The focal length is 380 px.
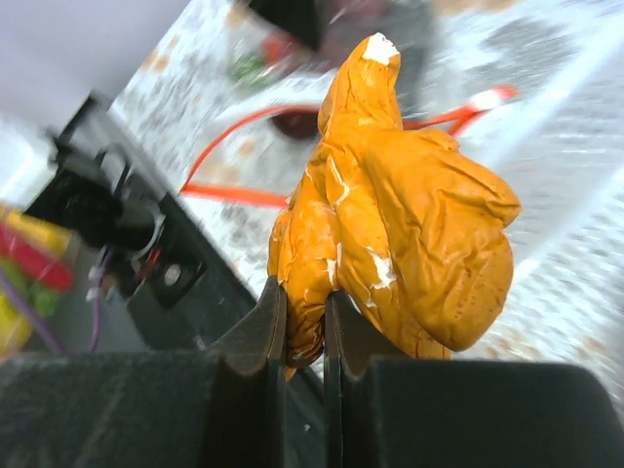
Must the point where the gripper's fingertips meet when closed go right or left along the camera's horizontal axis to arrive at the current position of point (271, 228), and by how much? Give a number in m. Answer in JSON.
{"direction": "left", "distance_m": 0.039}

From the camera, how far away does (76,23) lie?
0.542 meters

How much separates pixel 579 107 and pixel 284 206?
25.8cm

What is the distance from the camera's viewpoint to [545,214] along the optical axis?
0.275 meters

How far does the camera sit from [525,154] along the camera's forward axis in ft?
0.961

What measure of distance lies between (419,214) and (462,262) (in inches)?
0.65

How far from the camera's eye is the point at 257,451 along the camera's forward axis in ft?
0.212

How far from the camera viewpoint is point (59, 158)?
341mm

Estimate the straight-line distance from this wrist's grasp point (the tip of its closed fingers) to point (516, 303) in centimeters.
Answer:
18.9

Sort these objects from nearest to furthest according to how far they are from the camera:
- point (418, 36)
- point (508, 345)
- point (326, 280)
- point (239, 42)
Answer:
point (326, 280)
point (508, 345)
point (418, 36)
point (239, 42)

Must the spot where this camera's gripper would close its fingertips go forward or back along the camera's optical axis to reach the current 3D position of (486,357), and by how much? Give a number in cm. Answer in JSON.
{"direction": "forward", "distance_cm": 11.7}

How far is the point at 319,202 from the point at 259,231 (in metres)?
0.268

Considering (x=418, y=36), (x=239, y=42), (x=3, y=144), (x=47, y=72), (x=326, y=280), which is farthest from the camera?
(x=47, y=72)

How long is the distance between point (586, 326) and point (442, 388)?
0.901 feet

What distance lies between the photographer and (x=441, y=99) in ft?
1.111

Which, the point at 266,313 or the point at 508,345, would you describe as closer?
the point at 266,313

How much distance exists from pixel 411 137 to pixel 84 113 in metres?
0.670

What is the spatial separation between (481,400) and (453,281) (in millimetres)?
65

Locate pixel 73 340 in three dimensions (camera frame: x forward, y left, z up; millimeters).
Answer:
(472, 297, -128)

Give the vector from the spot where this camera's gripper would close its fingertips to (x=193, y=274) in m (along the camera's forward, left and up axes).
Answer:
(0.262, 0.126, -0.020)

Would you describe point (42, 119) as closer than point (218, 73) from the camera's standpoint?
No

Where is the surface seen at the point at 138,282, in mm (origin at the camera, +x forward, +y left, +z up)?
(444, 202, -51)

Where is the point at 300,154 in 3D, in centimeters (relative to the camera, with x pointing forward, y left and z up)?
(39.2, 1.2, 8.6)

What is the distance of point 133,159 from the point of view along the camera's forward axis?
0.522 meters

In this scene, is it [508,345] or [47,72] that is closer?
[508,345]

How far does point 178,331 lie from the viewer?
40.0 cm

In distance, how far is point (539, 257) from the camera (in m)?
0.269
